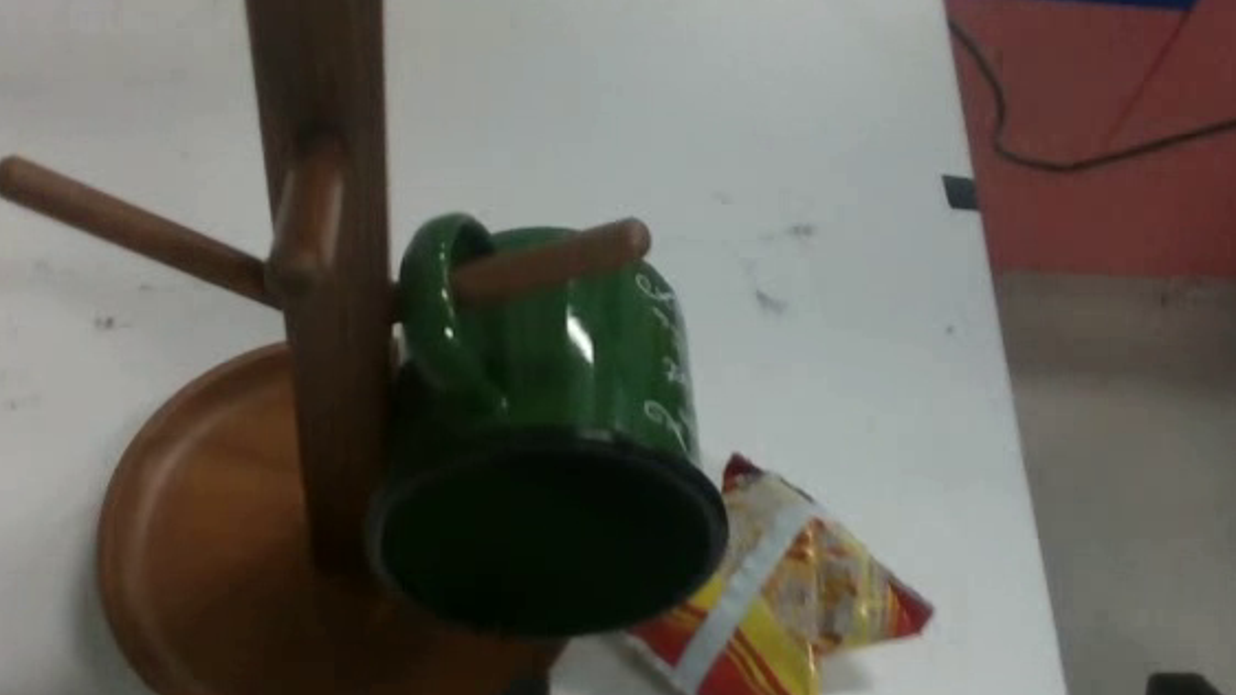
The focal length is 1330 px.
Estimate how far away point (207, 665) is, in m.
0.393
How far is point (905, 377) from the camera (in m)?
0.506
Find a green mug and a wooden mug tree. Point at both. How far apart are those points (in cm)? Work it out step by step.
Green mug: pixel (544, 506), depth ≈ 35.9 cm
Wooden mug tree: pixel (243, 599), depth ≈ 40.5 cm
Gap across the image ≈ 9.8 cm
Depth gap = 40.5 - 35.9 = 4.6 cm
Straight-line distance = √(gap across the image² + depth gap²) = √(9.8² + 4.6²) = 10.8 cm
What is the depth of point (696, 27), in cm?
58.6
